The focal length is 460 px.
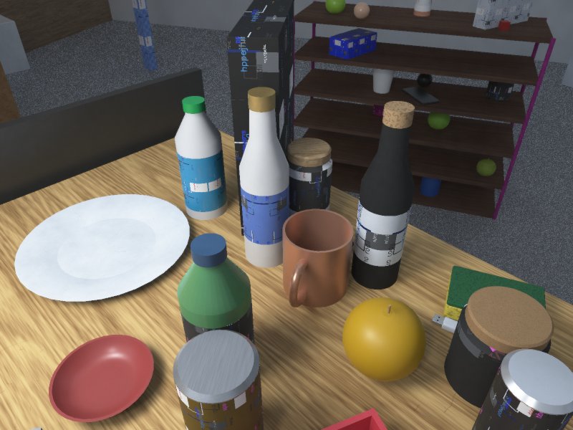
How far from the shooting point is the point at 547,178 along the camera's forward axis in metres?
1.997

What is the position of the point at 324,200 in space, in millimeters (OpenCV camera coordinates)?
(50, -20, 611)

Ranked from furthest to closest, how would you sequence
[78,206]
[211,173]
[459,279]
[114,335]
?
[78,206] → [211,173] → [459,279] → [114,335]

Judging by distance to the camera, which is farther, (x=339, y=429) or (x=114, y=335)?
(x=114, y=335)

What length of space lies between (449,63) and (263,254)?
4.234ft

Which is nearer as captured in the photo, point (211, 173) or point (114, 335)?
point (114, 335)

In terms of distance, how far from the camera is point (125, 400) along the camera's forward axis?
1.480ft

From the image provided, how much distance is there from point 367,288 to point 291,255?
121mm

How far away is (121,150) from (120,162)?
0.038 metres

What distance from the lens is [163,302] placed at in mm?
561

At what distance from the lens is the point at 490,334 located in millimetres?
398

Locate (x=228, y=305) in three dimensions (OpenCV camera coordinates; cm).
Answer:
(-5.0, 7.8, 39.5)

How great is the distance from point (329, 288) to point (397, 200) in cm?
13.0

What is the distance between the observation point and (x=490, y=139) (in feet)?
5.564

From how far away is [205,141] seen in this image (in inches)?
24.66

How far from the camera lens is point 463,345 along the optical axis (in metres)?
0.428

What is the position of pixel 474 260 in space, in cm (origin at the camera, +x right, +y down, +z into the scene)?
(25.5, 6.2, 62.2)

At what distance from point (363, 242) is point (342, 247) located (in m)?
0.047

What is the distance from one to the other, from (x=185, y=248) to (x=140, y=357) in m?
0.191

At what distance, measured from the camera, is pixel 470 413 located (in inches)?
17.51

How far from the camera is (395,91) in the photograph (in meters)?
1.730

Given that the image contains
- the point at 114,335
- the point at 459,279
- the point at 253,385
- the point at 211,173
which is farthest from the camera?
the point at 211,173
